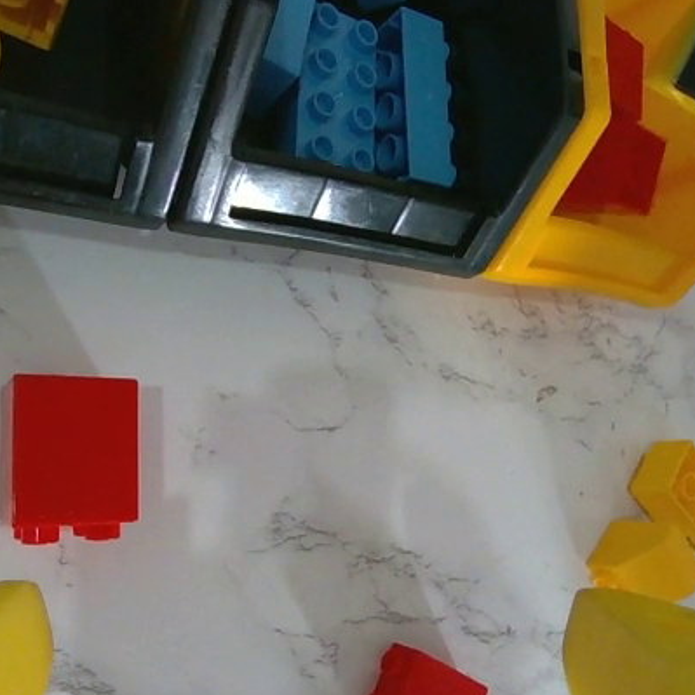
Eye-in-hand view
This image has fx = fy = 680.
<question>Which sideways move, left or right, lines the gripper up with the blue lego near x=413, y=87?</question>
<answer>right</answer>
<question>Along the image's horizontal axis, which side of the jaws does the red lego near x=72, y=476 fall on?</question>
<answer>left</answer>
<question>In this photo, which way must the blue lego near x=413, y=87 travel vertically to reach the red lego near x=72, y=476: up or down?</question>
<answer>down</answer>
